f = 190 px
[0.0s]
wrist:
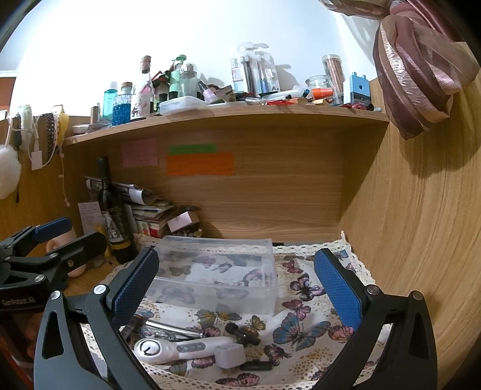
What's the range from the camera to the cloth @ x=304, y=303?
29.8 cm
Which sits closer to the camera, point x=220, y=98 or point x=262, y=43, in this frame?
point x=220, y=98
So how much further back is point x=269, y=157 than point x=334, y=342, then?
30.0 cm
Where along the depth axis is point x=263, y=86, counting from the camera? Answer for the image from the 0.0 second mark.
40.6 cm
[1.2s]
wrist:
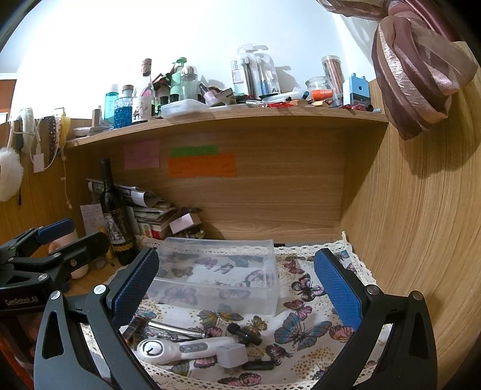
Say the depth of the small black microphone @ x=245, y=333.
23.0 cm
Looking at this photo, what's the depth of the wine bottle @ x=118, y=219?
39.9 cm
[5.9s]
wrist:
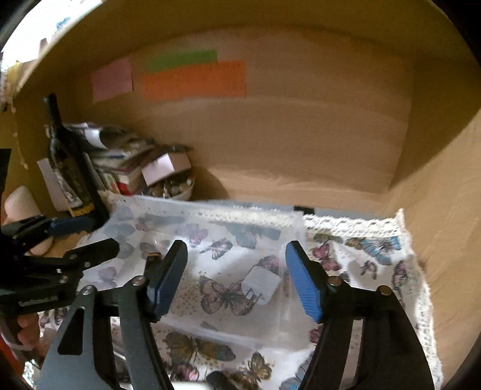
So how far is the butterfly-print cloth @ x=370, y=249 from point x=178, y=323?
30.9 cm
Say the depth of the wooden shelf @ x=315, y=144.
29.8 cm
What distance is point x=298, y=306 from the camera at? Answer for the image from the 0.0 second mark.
29.2 cm
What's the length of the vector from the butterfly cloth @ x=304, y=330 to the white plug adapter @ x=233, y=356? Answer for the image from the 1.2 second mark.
13.1 cm
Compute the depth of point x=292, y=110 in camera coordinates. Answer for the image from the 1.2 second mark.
25.7 cm
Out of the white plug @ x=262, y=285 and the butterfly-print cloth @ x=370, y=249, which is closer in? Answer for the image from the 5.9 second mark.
the white plug
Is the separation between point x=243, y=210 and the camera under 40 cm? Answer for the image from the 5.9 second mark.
yes
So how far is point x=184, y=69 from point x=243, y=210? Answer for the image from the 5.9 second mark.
27.9 cm
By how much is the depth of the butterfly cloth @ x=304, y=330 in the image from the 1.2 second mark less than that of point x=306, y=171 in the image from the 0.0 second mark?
25.1 cm
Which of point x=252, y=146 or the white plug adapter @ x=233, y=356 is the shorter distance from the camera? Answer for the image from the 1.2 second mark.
the white plug adapter @ x=233, y=356
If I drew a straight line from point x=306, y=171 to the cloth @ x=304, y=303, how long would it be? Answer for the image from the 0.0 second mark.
34.2 cm
